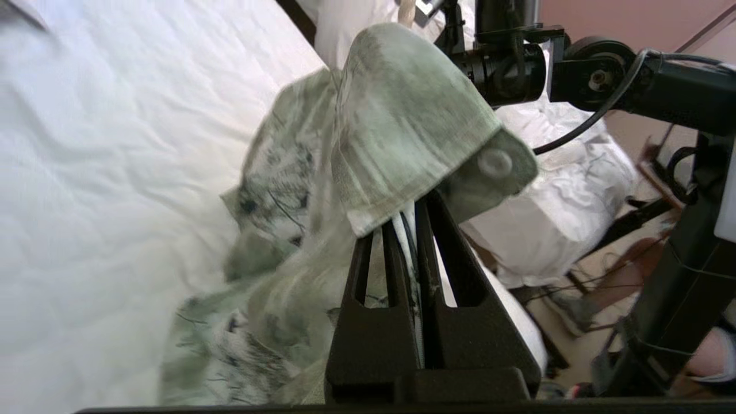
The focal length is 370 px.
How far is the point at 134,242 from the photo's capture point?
0.419 metres

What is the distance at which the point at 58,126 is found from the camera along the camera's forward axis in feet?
1.505

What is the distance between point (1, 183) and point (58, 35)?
0.279 metres

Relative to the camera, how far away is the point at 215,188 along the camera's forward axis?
50.7cm

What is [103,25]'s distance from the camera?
0.584 meters

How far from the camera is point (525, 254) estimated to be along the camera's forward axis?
1.097m

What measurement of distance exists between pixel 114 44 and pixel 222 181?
0.294 m

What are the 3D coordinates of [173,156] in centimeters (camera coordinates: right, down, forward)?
(-26.7, -8.0, 50.9)

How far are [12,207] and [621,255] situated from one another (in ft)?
6.566

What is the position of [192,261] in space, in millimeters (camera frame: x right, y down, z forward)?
(-206, 55, 437)

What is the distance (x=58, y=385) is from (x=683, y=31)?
11.961 feet

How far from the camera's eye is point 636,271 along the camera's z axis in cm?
157.7

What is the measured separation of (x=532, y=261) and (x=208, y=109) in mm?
948

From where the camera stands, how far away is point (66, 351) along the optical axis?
0.341 meters

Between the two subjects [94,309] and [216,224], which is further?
[216,224]

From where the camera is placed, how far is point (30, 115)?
0.451 meters

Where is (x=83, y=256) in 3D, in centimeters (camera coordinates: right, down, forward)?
(-30.1, 4.4, 39.1)

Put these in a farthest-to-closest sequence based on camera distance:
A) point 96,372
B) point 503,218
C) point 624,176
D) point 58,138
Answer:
point 624,176 > point 503,218 > point 58,138 > point 96,372

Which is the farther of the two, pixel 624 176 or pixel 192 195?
pixel 624 176

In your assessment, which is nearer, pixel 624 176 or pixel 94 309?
pixel 94 309

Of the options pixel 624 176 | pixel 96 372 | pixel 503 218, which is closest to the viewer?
pixel 96 372

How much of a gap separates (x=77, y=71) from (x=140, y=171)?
19.2 centimetres

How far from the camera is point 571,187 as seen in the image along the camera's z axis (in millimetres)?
1257
